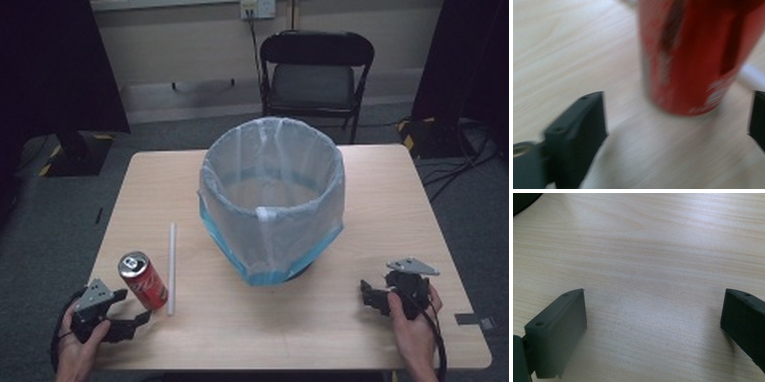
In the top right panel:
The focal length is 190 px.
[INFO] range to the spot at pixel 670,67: 0.088 m
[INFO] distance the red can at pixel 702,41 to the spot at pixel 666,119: 0.063 m
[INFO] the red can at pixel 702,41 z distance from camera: 0.071 m
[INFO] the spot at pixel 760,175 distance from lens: 0.102 m
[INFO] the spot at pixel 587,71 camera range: 0.145 m
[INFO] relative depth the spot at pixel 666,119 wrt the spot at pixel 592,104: 0.038 m
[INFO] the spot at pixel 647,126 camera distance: 0.121 m
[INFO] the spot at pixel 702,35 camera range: 0.068 m
